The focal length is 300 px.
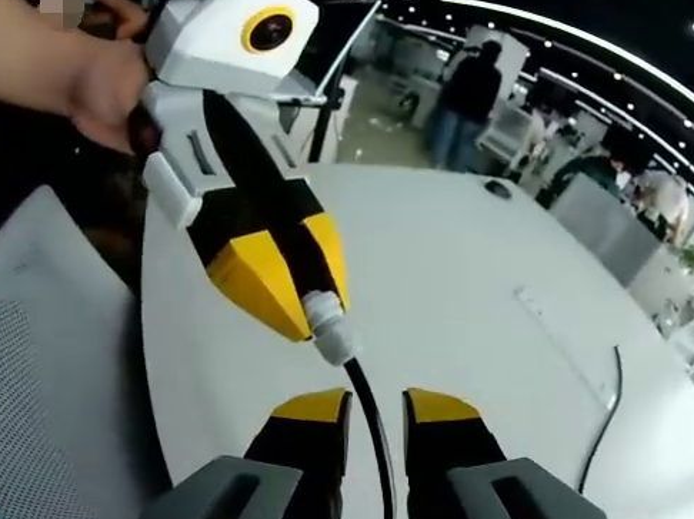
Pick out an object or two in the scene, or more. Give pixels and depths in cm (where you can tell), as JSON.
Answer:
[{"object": "thin black cable", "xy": [381, 455]}, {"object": "gland", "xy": [333, 325], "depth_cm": 12.3}]

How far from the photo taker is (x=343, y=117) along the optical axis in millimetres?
1999

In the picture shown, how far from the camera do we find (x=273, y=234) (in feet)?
0.45

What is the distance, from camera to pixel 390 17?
4.24 m

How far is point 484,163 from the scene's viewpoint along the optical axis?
2.82 metres

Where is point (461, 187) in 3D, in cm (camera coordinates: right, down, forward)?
(33.0, -20.6, 81.0)

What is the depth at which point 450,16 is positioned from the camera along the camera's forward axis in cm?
387.8

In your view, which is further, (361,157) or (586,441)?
(361,157)

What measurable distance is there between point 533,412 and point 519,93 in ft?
18.45

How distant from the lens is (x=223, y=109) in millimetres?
133

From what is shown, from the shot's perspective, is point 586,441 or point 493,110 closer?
point 586,441

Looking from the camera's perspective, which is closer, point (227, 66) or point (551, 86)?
point (227, 66)

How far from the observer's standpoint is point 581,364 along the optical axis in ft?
1.30

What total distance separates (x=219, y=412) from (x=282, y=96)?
531 mm

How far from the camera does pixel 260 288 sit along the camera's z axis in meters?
0.11

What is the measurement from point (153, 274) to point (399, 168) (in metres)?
0.64

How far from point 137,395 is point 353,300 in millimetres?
286

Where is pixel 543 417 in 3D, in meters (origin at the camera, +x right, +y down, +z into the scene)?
(0.261, 0.221, 0.307)
